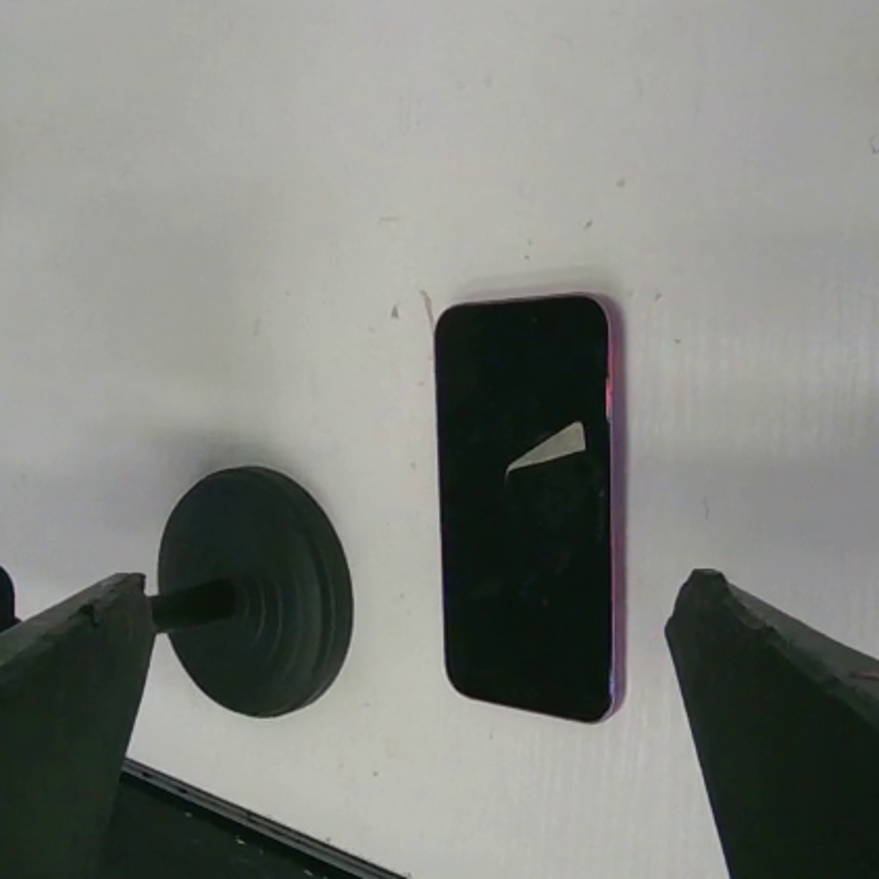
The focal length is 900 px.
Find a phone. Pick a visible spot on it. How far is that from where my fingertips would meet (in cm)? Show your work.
Where the fingertips would meet: at (416, 588), depth ≈ 14.9 cm
Phone: at (523, 348), depth ≈ 30.8 cm
Ahead = object depth − fingertip depth = 30.8 − 14.9 = 15.9 cm
Right of the fingertips ≈ 3.5 cm
Down from the fingertips ≈ -6.3 cm
Distance = √(ahead² + right² + down²) = √(15.9² + 3.5² + (-6.3)²) = 17.5 cm
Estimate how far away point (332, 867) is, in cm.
40.0
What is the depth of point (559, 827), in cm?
32.7
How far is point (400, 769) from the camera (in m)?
0.369
